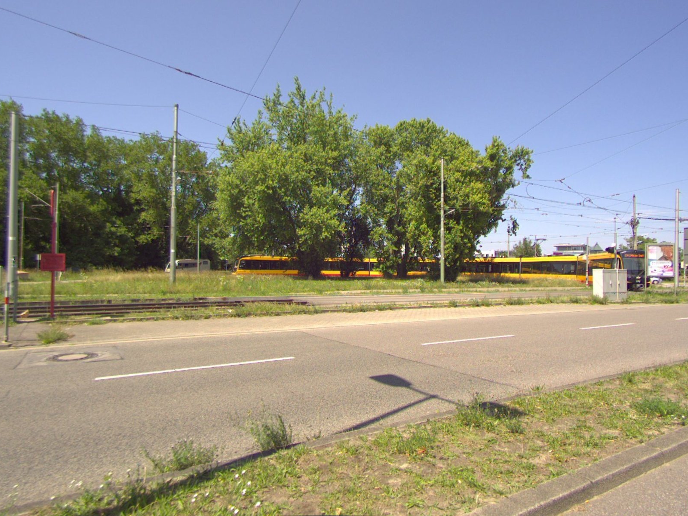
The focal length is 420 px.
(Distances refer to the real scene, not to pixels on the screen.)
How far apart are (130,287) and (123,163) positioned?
6014 centimetres

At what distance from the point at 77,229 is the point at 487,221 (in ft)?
196

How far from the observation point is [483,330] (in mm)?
10571

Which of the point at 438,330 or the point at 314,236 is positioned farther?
the point at 314,236

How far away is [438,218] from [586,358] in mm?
33656

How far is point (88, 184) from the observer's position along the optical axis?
66.6 m

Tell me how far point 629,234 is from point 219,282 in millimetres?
53136

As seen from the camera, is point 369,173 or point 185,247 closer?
point 369,173

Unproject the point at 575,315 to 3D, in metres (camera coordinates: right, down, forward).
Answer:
(7.85, 1.88, 14.67)

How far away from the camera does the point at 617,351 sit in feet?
26.2

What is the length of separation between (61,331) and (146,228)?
220 feet

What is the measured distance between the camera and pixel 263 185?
38992mm

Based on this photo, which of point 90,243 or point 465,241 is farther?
point 90,243

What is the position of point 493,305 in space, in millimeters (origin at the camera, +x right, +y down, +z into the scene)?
(6153, 1890, 17692)

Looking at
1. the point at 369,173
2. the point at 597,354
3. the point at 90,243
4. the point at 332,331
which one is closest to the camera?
the point at 597,354

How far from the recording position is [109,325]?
1005 centimetres

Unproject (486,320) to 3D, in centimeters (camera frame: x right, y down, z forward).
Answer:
(428, 181, 1289)

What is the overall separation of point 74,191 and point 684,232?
228ft

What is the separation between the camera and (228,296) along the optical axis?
19724 mm

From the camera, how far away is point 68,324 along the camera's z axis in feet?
33.1

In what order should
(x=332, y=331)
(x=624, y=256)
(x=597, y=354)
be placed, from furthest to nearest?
(x=624, y=256) → (x=332, y=331) → (x=597, y=354)

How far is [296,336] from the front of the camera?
9416mm

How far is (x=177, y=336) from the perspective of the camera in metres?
9.40
